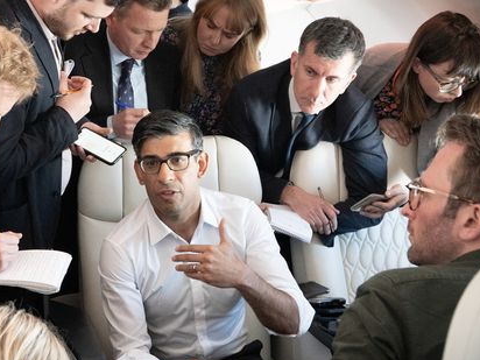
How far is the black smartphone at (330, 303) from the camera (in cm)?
284.2
